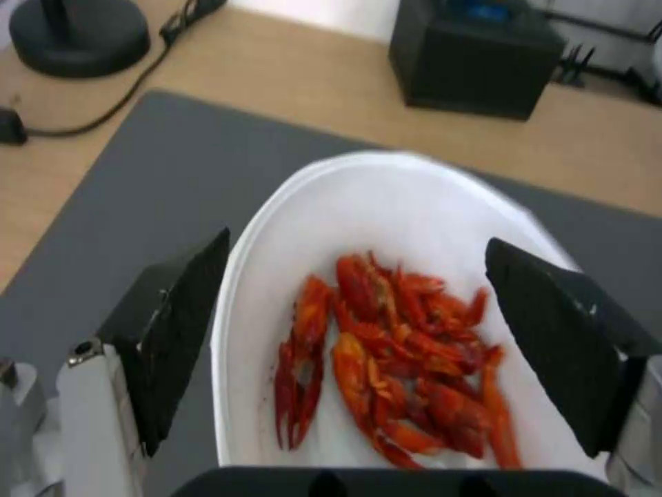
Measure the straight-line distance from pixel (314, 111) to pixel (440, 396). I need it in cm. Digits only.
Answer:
30.0
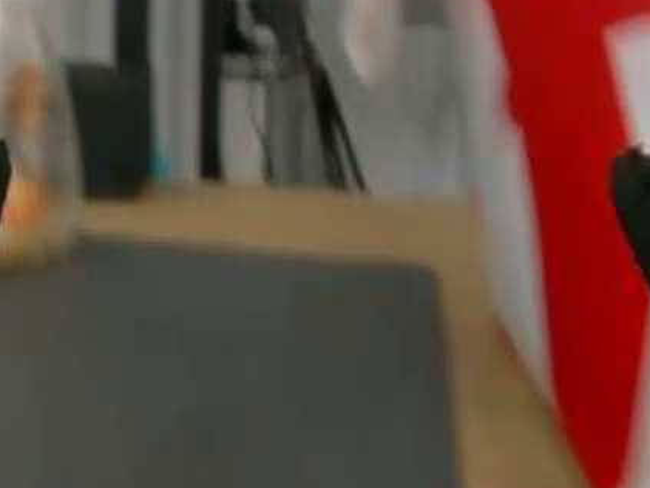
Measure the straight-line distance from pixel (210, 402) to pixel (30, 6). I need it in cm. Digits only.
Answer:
28.7
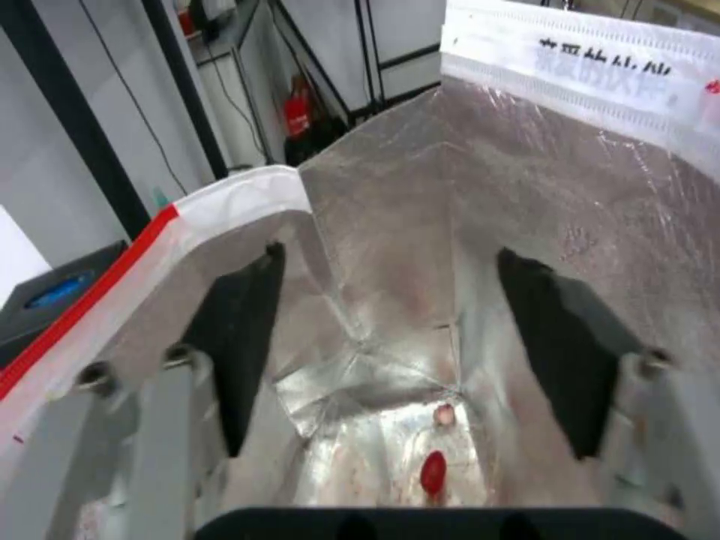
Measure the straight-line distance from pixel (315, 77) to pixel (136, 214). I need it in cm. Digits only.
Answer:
214.4
